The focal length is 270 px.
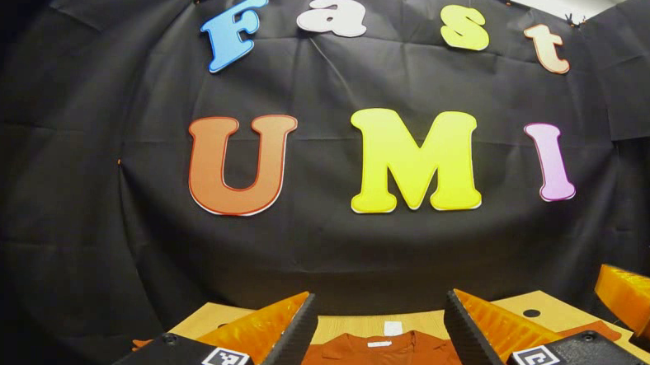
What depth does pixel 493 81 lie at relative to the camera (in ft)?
2.029

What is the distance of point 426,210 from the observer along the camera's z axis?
2.043ft

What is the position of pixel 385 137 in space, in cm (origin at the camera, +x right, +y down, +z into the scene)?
(15.1, -13.2, 64.9)

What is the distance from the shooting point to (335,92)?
2.230ft

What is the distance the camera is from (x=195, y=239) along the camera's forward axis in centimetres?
69.5

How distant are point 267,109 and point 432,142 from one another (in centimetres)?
45.8

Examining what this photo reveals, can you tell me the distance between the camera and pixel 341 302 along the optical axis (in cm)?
65.0

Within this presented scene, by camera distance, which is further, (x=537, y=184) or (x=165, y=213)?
(x=165, y=213)

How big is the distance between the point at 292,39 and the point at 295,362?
0.854m

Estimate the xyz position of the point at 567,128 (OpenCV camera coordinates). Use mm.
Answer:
(761, -210, 566)

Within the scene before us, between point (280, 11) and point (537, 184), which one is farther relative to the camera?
point (280, 11)

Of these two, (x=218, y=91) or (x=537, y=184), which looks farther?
(x=218, y=91)

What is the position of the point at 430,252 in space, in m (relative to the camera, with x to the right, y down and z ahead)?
(0.264, 0.206, 0.612)

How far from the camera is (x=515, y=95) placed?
60.5 centimetres

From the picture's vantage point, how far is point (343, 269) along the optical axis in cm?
64.3

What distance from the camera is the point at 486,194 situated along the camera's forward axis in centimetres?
59.8

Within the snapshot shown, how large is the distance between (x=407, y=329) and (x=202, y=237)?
0.615 meters

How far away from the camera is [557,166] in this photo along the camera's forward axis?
56.5cm

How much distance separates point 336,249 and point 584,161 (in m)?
0.858

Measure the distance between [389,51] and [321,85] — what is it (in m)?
0.235

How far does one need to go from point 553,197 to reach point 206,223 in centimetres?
101.2
